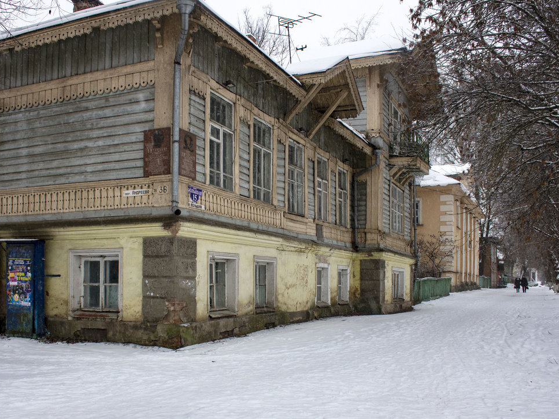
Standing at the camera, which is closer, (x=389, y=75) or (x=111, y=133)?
(x=111, y=133)

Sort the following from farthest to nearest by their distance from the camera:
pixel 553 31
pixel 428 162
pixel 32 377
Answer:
pixel 428 162, pixel 553 31, pixel 32 377

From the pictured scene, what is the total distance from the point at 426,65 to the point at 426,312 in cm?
1285

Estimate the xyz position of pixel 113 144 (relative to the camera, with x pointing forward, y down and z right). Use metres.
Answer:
(10.52, -1.23, -3.16)

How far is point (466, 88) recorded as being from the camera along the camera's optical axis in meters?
10.4

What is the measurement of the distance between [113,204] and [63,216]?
1211mm

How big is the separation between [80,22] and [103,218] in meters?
3.63

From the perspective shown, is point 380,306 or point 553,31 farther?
point 380,306

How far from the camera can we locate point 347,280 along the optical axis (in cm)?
1965

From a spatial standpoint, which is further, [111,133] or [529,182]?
[529,182]

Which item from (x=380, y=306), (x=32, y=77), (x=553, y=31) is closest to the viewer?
(x=553, y=31)

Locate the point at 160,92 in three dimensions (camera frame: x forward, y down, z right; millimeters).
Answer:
(10141, -2136, -2168)

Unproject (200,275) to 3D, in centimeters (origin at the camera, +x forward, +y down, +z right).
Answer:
(1053, 125, -149)

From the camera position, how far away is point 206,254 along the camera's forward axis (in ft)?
35.4

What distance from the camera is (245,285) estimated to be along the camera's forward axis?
40.3 feet

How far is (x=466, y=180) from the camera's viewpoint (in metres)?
49.4

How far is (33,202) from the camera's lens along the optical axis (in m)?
11.2

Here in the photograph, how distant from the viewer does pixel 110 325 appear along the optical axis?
1019 centimetres

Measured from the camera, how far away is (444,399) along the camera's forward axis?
6.48 metres

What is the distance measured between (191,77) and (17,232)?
15.9 ft

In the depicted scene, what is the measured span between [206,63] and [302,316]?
7.45 meters

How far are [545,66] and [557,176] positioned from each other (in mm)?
2878

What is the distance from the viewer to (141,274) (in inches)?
394
